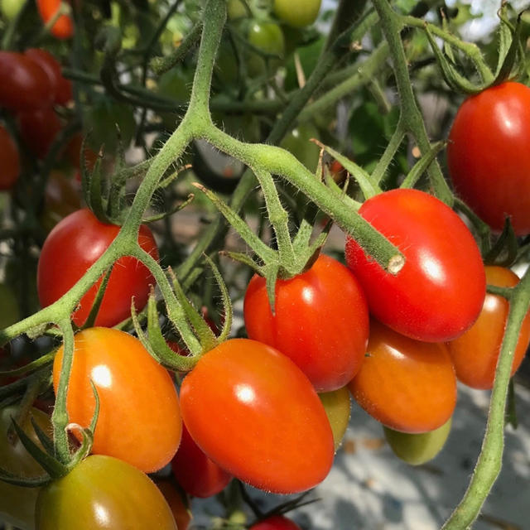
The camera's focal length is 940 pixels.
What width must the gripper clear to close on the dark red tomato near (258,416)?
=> Around 1.1 inches.
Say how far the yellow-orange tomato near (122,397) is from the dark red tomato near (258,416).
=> Around 1.3 inches.
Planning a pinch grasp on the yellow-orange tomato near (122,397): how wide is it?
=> Around 0.9 inches.
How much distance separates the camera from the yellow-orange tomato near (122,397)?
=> Around 8.6 inches.
